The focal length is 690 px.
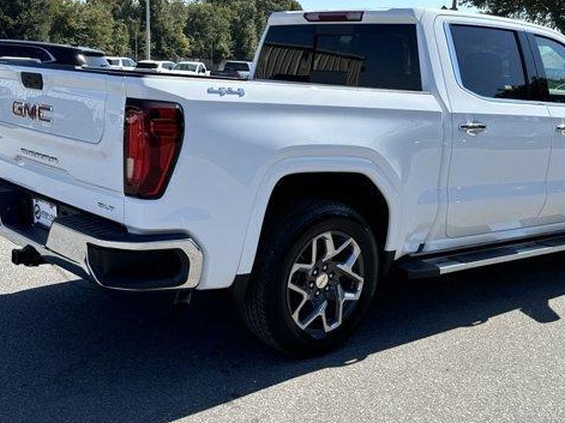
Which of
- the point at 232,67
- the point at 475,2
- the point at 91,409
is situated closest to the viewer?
the point at 91,409

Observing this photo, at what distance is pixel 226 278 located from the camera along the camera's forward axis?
340cm

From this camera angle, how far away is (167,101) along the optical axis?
306cm

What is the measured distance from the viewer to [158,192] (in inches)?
123

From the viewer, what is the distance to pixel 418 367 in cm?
385

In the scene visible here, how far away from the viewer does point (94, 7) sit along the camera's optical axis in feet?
248

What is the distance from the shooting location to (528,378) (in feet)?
12.3

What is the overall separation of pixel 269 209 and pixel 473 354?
151 centimetres

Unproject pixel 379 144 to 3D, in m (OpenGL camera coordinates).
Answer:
(0.54, 0.38, -3.80)

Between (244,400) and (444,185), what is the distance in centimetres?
178

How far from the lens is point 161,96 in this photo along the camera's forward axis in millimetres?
3047

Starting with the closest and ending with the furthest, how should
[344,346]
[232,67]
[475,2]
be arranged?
[344,346] < [475,2] < [232,67]

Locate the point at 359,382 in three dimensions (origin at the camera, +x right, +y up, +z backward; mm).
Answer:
(407, -906, -3642)

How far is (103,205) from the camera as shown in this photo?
333 cm

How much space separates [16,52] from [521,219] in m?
13.2

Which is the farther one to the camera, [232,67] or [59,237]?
[232,67]

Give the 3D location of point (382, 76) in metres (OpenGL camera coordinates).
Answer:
(0.65, 0.88, -4.39)

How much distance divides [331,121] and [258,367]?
1.41 meters

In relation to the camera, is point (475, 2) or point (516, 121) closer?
point (516, 121)

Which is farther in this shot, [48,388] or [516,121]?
[516,121]

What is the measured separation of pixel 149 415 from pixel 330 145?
159 cm

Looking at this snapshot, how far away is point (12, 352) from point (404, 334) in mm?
2300

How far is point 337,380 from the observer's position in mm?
3674
